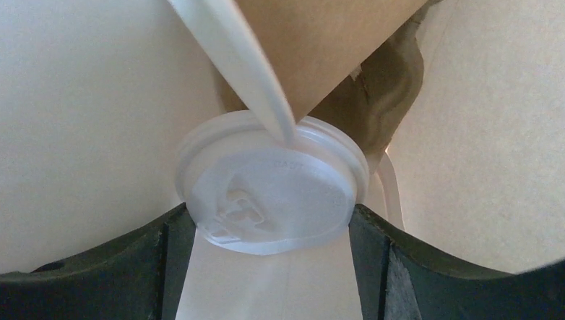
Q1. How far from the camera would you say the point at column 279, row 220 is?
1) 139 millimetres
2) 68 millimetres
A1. 1) 139 millimetres

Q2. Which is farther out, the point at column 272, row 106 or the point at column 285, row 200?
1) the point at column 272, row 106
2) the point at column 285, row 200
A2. 2) the point at column 285, row 200

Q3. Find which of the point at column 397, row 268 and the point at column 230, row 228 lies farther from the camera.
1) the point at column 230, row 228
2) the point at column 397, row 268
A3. 1) the point at column 230, row 228

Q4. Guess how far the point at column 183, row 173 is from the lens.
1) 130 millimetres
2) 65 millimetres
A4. 1) 130 millimetres

